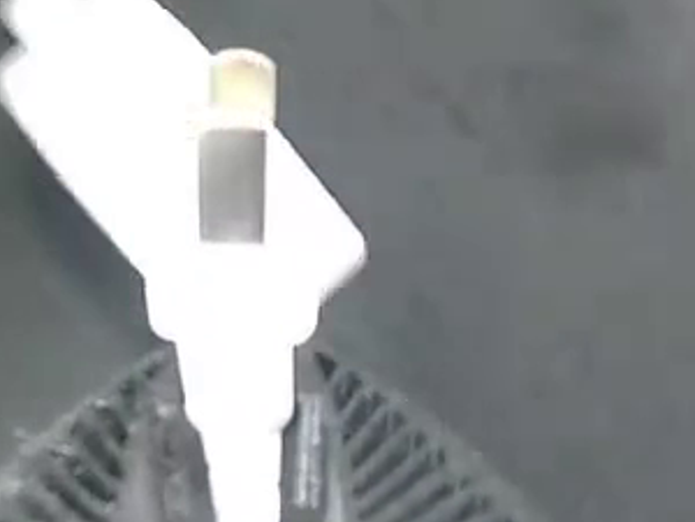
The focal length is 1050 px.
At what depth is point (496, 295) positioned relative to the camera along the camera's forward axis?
0.651 ft

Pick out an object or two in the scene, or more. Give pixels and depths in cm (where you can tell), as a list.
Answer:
- white two-prong plug (230, 319): 11.2 cm
- white outlet socket (114, 89)

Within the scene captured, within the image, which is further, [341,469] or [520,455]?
[520,455]

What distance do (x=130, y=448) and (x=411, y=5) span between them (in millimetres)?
111

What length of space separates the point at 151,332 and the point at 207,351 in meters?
0.070

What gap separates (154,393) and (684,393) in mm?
130

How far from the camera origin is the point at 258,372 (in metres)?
0.115

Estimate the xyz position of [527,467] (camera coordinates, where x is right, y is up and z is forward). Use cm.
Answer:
(3.4, -3.9, 20.2)

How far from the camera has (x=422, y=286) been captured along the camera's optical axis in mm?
194

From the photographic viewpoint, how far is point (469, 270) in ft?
0.645

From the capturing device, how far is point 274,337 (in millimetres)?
115

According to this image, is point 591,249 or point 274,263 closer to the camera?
point 274,263

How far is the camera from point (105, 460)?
0.344ft

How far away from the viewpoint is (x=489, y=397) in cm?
19.9

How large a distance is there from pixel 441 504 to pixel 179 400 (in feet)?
0.108

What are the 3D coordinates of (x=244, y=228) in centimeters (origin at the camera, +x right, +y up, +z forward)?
(-1.1, 0.3, 10.7)

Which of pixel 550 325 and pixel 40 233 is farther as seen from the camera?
pixel 550 325

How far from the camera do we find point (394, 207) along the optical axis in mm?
192
